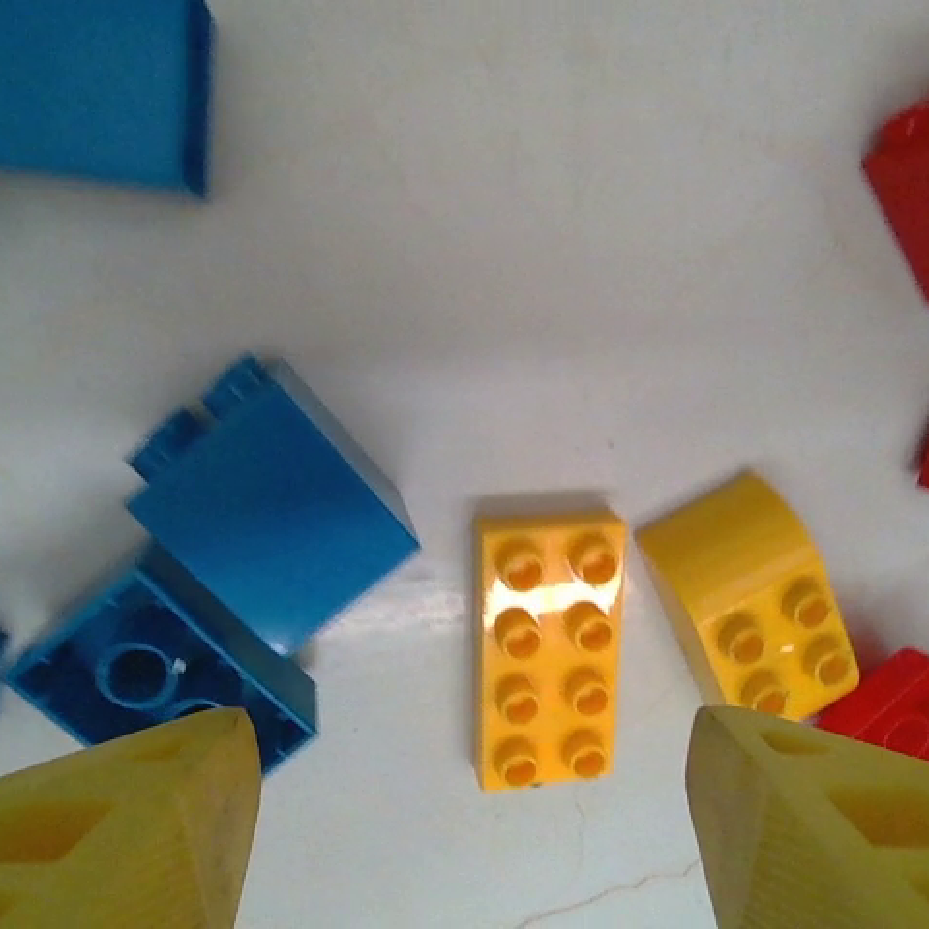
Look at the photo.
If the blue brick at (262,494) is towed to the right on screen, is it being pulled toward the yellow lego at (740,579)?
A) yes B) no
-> A
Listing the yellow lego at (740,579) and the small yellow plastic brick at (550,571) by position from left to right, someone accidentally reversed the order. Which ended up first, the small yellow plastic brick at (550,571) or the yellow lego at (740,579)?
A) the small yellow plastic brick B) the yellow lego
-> B
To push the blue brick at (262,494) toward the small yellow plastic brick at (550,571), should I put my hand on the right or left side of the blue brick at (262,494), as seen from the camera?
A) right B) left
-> B
